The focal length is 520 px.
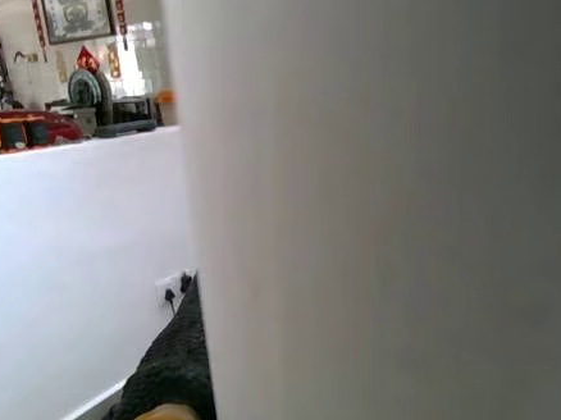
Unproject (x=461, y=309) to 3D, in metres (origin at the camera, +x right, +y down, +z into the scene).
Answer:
(0.019, 0.010, 0.053)

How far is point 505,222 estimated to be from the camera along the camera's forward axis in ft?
0.164

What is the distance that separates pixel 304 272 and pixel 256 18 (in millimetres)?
26

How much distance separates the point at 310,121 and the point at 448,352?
2.9 cm

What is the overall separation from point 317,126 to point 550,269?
0.028 metres

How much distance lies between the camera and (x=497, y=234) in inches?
1.99

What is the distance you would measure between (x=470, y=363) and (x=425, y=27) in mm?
35

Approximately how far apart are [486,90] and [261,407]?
0.044 metres

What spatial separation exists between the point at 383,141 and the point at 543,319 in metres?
0.025

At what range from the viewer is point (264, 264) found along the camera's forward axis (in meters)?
0.057

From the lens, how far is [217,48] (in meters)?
0.054

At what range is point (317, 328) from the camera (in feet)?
0.187

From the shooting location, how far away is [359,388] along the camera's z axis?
2.28 inches

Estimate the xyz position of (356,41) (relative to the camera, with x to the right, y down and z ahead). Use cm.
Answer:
(0.7, -1.6, 4.8)

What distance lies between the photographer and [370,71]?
4.8 centimetres

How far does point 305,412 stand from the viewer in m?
0.060

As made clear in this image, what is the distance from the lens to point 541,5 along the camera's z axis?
0.149 ft

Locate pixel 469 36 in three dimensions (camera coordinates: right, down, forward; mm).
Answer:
(17, -16, 46)
